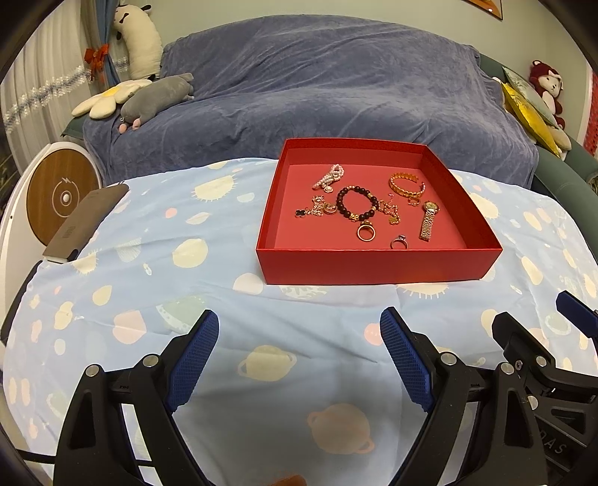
Operator: Find the blue planet-print cloth. Give the pixel, then the depth in centimeters.
Robot: (187, 262), 24.0 centimeters
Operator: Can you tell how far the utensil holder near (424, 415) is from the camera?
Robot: I can't see the utensil holder here.
Operator: Do you have the gold watch in sight?
Robot: Yes
Operator: How far is the blue-covered sofa near (318, 94) from me, looking through this camera?
Robot: ~76.4 centimeters
Operator: What's the as-the-crow-flies distance from the spot at (373, 95) to the spot at (299, 214)?
Robot: ~82.6 centimeters
Operator: Locate the red box and estimate the distance from the camera (centimeters).
Robot: (374, 267), 19.2 centimeters
